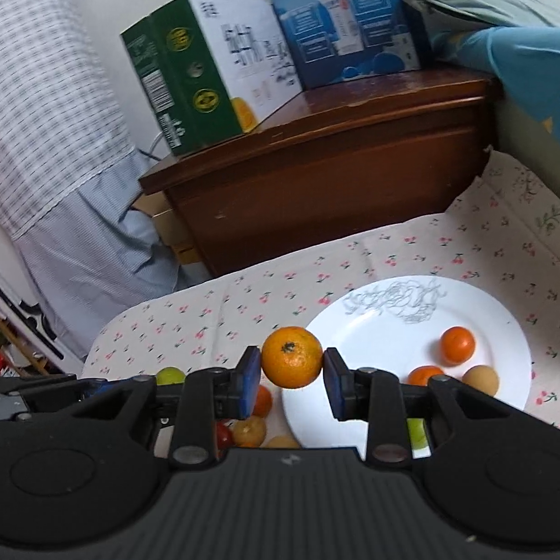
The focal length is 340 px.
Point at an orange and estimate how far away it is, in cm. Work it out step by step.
Pixel: (290, 352)
Edges: (292, 327), (292, 388)
Apparent size = 388 - 327 = 61 px
Physical size ~ 2.8 cm
Distance = focal length * physical size / apparent size = 340 * 2.8 / 61 = 15.6 cm
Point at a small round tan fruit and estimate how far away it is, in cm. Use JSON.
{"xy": [482, 379], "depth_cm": 20.2}
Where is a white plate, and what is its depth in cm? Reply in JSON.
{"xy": [389, 325], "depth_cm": 30.5}
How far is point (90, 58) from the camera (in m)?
0.570
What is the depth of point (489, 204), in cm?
34.0
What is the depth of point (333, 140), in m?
0.386
